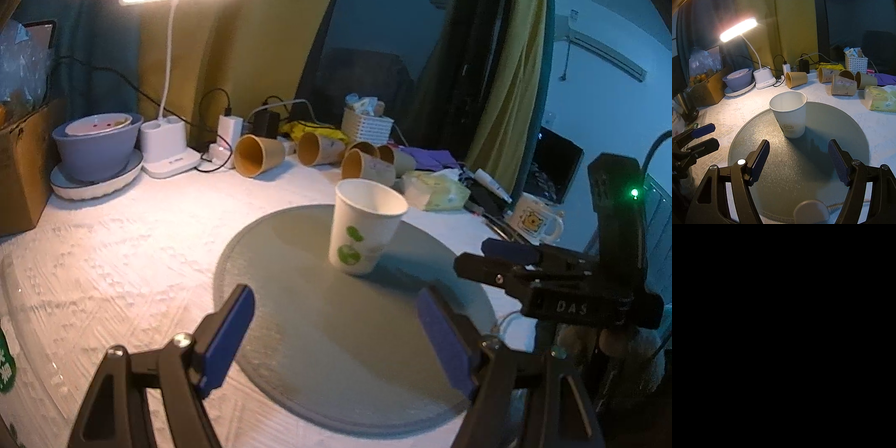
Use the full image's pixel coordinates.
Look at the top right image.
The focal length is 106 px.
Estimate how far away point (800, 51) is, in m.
0.45
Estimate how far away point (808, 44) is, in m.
0.43
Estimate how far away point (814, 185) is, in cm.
14.0
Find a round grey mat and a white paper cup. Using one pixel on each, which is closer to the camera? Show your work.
Round grey mat: pixel (843, 127), depth ~ 23.0 cm
White paper cup: pixel (789, 114), depth ~ 17.4 cm
Compare the depths: 17.4 < 23.0
Answer: white paper cup
